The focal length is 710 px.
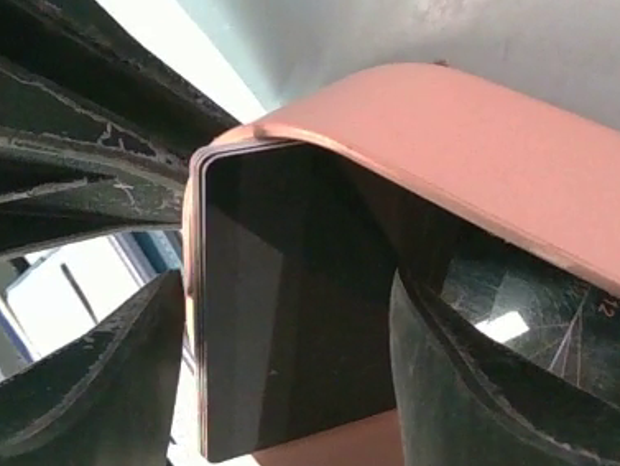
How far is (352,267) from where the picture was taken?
5.71 inches

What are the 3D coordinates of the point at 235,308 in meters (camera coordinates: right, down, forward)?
(-0.014, 0.015, 0.138)

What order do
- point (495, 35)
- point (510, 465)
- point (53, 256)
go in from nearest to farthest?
point (510, 465) < point (495, 35) < point (53, 256)

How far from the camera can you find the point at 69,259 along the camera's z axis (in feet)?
0.907

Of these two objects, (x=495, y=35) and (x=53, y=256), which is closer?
(x=495, y=35)

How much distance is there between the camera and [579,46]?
0.393 ft

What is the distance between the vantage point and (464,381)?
0.090m

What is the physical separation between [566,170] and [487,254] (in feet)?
0.158

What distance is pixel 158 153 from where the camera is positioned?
140 mm

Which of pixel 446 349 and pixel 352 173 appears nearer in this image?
pixel 446 349

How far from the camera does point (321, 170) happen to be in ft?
0.417

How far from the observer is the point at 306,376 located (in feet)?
0.521

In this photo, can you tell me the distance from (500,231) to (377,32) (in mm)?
66

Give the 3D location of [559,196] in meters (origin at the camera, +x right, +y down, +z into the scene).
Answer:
(0.035, -0.005, 0.099)

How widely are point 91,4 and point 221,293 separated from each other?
0.061 m

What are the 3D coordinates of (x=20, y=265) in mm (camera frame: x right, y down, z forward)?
(-140, 16, 339)

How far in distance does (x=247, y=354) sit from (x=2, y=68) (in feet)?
0.235

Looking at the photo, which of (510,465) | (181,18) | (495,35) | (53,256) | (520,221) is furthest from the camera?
(53,256)

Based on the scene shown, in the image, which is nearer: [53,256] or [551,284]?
[551,284]

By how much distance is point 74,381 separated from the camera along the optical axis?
0.088 meters

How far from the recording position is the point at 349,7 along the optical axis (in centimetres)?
14.6

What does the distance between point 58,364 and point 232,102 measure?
0.343 feet

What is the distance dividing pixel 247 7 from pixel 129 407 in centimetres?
10.5
